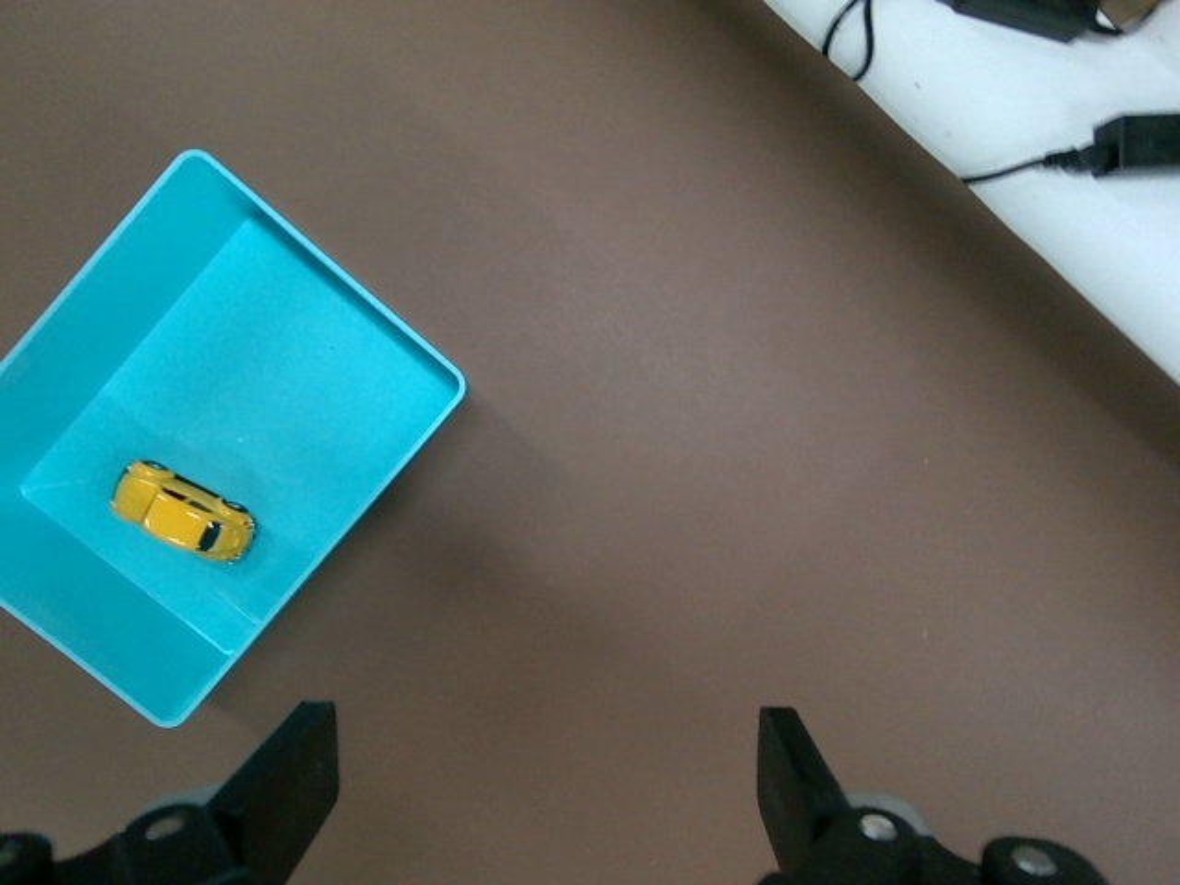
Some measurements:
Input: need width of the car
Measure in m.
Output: approximately 0.048 meters
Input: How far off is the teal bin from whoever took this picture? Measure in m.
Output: approximately 0.568 meters
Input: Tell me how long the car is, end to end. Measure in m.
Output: approximately 0.106 meters
